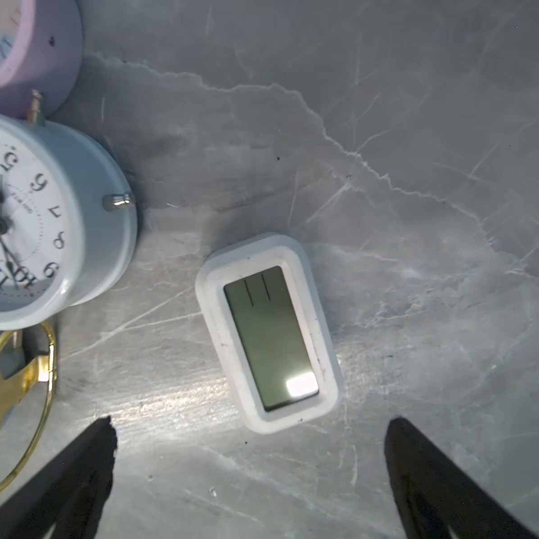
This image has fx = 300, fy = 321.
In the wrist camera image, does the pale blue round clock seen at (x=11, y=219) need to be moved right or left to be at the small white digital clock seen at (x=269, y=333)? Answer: right
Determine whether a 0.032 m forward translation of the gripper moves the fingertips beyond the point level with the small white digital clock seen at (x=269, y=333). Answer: no
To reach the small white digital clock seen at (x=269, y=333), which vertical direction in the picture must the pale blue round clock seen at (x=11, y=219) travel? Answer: down
